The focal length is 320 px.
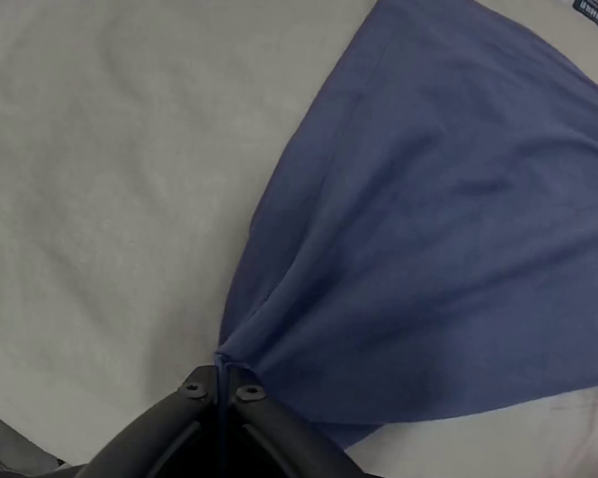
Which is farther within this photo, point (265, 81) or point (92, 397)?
point (265, 81)

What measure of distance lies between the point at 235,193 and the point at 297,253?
38mm

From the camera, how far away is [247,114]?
0.507 ft

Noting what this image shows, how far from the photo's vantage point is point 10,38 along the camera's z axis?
183 mm

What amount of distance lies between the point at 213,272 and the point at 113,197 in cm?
5.9

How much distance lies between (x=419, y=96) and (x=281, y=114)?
87 mm

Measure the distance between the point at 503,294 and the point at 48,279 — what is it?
20.9 cm

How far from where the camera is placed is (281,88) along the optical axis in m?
0.166

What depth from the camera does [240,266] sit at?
123mm

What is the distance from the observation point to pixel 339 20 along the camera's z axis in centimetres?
20.9

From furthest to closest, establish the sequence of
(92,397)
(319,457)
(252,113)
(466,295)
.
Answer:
(252,113) > (466,295) > (92,397) > (319,457)

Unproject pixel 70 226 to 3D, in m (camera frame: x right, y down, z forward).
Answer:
(-0.101, -0.005, 0.116)

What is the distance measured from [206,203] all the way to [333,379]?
90 millimetres

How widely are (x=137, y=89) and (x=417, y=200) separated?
165mm

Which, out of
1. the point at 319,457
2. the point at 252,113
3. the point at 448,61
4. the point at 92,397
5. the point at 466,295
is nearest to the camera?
the point at 319,457

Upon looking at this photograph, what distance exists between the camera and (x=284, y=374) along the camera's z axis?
115mm

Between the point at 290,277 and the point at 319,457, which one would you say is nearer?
the point at 319,457

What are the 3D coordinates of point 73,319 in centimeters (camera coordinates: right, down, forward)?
(-8.8, 3.4, 10.2)

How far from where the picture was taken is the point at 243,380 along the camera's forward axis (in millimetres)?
95

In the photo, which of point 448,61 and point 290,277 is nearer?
point 290,277

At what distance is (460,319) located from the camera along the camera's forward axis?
13.3cm

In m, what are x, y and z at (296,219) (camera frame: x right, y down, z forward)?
(-0.001, -0.008, 0.135)

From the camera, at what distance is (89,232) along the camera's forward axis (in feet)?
0.383
